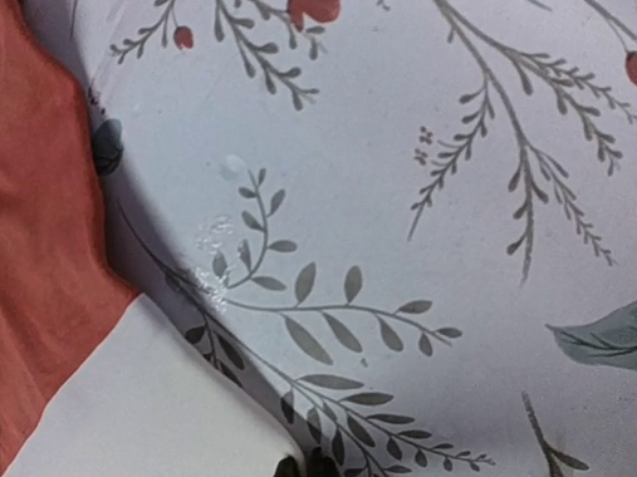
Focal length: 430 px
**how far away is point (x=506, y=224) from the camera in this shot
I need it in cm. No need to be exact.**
Approx. 7 cm

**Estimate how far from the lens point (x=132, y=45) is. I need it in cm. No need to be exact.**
Approx. 9 cm

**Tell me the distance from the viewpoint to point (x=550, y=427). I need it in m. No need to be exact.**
Approx. 0.07 m

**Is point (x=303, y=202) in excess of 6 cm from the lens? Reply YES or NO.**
YES

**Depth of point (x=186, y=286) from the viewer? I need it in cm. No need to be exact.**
Approx. 9 cm

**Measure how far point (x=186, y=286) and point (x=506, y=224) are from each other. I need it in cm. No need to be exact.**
Approx. 7 cm

